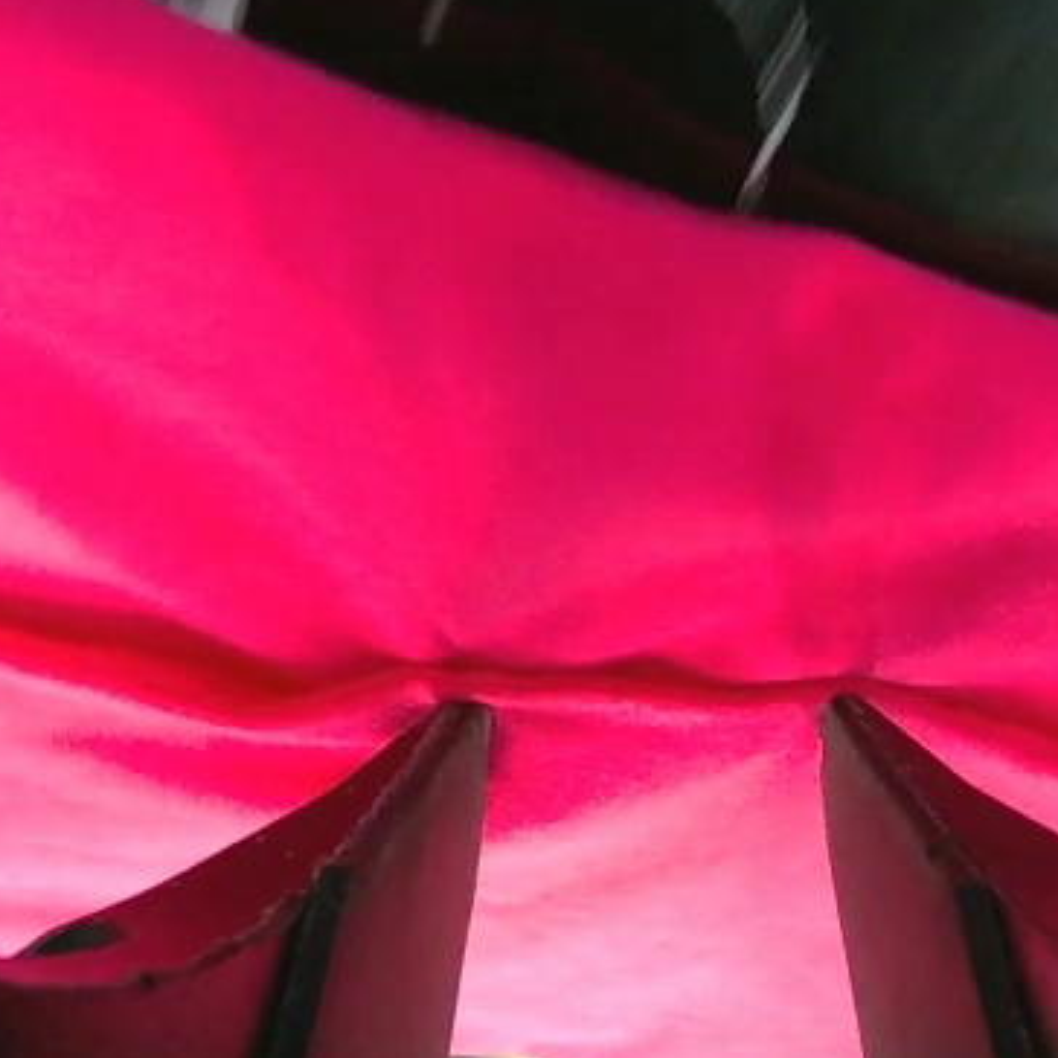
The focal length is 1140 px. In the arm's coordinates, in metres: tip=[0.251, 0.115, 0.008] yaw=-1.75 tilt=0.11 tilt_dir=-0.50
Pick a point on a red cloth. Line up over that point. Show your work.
Red cloth: at (202, 411)
Going straight down, the gripper lands at: (649, 724)
Error right in the picture ≈ -0.042 m
Error up in the picture ≈ 0.053 m
Picture right, in the arm's axes = (cos(yaw), sin(yaw)) = (cos(-1.75), sin(-1.75)) = (-0.178, -0.984)
Picture up, in the arm's axes = (-sin(yaw), cos(yaw)) = (0.984, -0.178)
Move = error right * picture right + error up * picture up = -0.042 * (-0.178, -0.984) + 0.053 * (0.984, -0.178) = (0.060, 0.032) m
New position = tip + move = (0.251, 0.115) + (0.060, 0.032) = (0.311, 0.147) m
Length of the move = sqrt(0.060^2 + 0.032^2) = 0.068 m
Lined up to begin with (within 0.02 m)? 0.068 >= 0.02, so no
